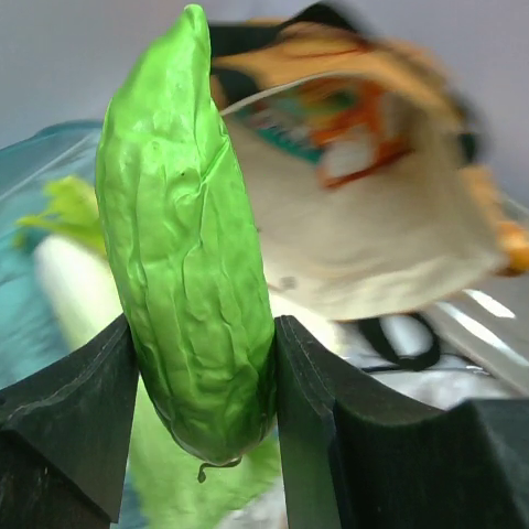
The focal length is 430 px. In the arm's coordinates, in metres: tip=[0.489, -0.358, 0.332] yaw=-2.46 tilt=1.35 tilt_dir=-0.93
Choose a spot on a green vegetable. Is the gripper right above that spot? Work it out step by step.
Green vegetable: pixel (184, 243)
Spot straight below the gripper: (212, 324)
Error right in the image ≈ -0.014 m
Error up in the image ≈ 0.005 m
Image right, in the arm's axes = (cos(yaw), sin(yaw)) = (cos(-2.46), sin(-2.46)) = (-0.777, -0.630)
Image up, in the arm's axes = (-sin(yaw), cos(yaw)) = (0.630, -0.777)
Move = error right × image right + error up × image up = -0.014 × (-0.777, -0.630) + 0.005 × (0.630, -0.777) = (0.014, 0.005) m
Goal = tip + move = (0.489, -0.358) + (0.014, 0.005) = (0.503, -0.353) m
Length of the move = √(0.014² + 0.005²) = 0.015 m
Lined up (within 0.02 m)? 0.015 < 0.02, so yes
